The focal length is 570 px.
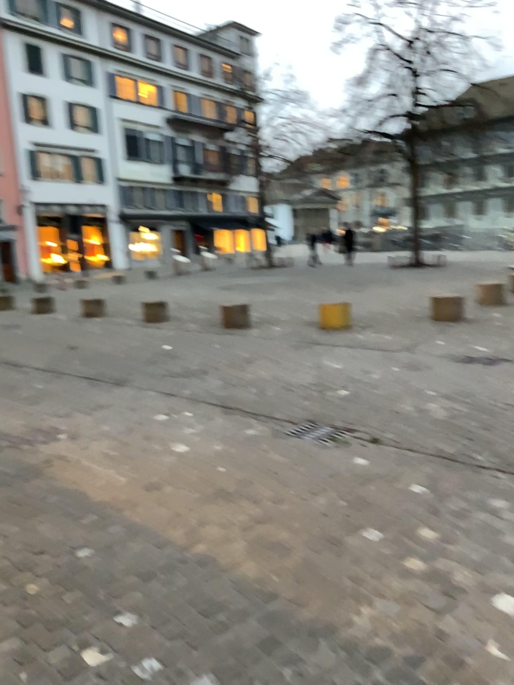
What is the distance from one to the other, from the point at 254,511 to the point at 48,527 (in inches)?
43.1

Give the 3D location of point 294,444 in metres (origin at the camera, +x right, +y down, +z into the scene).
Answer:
(0.28, 0.80, 4.20)

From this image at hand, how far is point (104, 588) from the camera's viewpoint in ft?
7.95

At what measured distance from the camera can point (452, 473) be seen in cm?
349

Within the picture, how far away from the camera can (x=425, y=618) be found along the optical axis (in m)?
2.14

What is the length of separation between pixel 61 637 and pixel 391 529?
1.56 m

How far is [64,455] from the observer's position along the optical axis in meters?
4.15

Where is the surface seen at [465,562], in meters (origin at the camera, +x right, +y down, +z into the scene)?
(0.92, 0.99, 2.50)

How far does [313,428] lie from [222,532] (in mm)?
1783

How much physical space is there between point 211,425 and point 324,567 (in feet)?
7.66

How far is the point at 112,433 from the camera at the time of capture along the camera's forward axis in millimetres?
4613

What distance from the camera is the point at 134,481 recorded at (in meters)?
3.60

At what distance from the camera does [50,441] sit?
447cm

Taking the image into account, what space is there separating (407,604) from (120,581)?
47.2 inches

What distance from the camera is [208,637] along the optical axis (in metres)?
2.08

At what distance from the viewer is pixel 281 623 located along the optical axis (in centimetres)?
215

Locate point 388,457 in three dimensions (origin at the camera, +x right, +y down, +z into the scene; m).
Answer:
(0.88, 0.82, 3.82)
